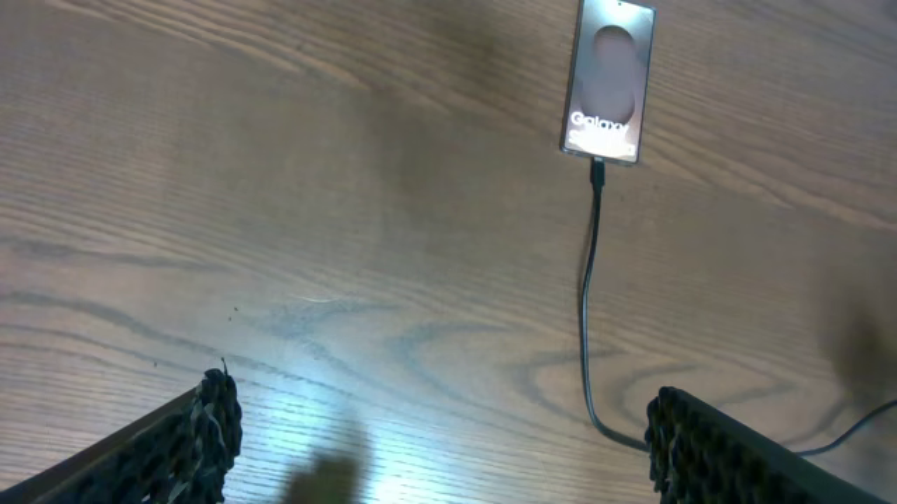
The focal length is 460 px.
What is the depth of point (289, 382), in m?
0.38
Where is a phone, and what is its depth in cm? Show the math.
Position in the image: (614, 30)
Endpoints: (570, 75), (647, 85)
Size in pixels = √((647 - 570)² + (85 - 75)²) = 78 px
Physical size ≈ 7.7 cm
Distance from the camera = focal length · physical size / size in pixels = 460 · 7.7 / 78 = 45.4 cm
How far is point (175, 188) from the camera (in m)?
0.37
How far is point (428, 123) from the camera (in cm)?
41.3
